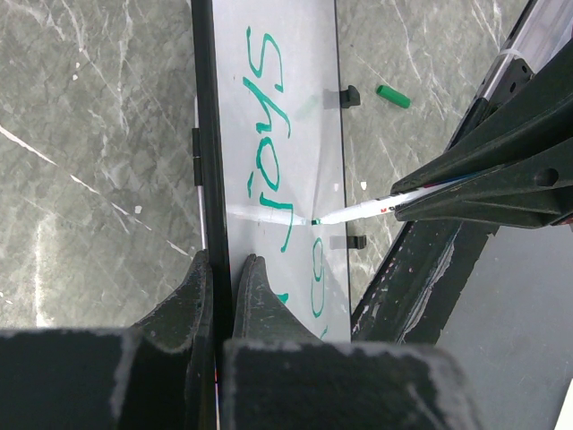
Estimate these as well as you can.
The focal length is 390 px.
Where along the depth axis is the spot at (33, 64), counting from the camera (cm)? 29.1 cm
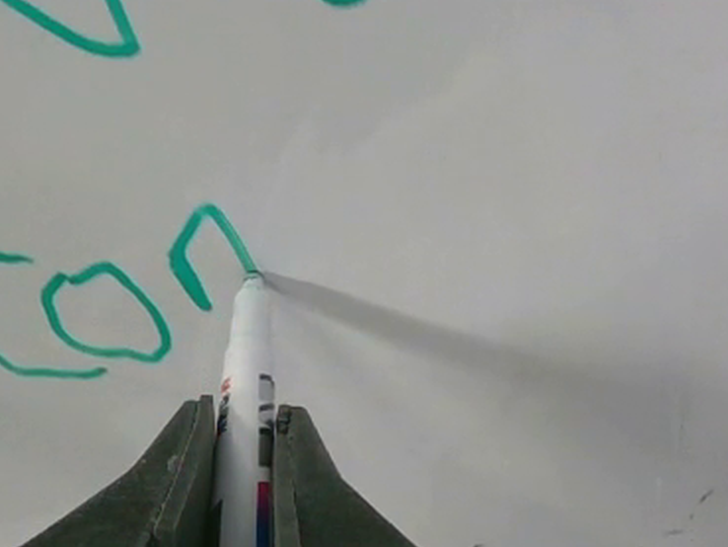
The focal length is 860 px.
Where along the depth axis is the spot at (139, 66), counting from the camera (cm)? 16.6 cm
